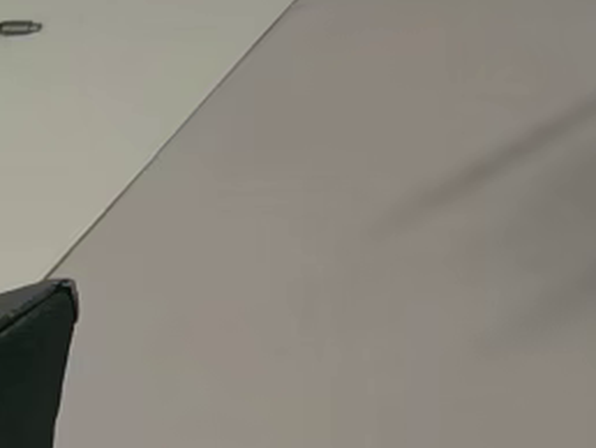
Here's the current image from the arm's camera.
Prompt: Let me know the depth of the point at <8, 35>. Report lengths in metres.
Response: 0.605 meters

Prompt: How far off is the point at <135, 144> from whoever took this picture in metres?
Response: 0.469 meters

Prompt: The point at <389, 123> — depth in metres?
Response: 0.445 meters

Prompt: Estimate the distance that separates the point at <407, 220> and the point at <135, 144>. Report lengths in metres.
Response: 0.160 meters

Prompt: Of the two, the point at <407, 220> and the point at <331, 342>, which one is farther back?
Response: the point at <407, 220>

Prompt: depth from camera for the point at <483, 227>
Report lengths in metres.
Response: 0.371 meters

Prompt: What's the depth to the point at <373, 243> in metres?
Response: 0.373 meters

